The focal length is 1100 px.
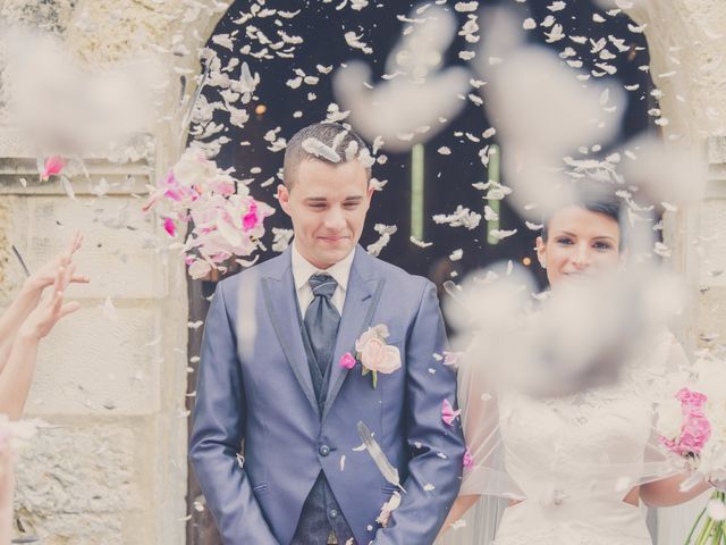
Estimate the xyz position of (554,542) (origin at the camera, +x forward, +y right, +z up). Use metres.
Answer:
(3.06, 0.53, -0.75)

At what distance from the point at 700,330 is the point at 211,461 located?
1886 mm

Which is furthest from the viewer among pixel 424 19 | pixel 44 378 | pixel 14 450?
pixel 424 19

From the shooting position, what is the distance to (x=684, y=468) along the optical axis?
289 cm

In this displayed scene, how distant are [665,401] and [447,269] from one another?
2490mm

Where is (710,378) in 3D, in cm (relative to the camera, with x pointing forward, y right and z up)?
(289, 91, -28)

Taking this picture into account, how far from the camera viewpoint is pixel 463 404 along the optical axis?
3158 mm

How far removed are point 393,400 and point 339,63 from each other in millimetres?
2690

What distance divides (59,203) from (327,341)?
1.50m

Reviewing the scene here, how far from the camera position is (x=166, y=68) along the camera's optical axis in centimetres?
399

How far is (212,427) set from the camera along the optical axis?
288 centimetres

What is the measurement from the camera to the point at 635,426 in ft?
10.0

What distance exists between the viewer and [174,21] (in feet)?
13.0

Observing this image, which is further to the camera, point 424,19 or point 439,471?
point 424,19

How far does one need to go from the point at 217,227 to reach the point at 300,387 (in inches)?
20.3

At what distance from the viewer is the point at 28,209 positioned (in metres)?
3.96

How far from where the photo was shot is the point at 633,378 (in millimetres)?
3117

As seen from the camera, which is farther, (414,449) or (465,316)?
(465,316)

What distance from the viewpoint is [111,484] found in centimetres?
393

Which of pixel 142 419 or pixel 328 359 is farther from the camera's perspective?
pixel 142 419

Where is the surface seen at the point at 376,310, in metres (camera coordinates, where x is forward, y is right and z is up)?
(2.93, 0.03, -0.10)

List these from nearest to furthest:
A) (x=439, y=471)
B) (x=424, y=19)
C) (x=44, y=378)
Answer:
(x=439, y=471), (x=44, y=378), (x=424, y=19)

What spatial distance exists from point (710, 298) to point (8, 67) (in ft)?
8.62
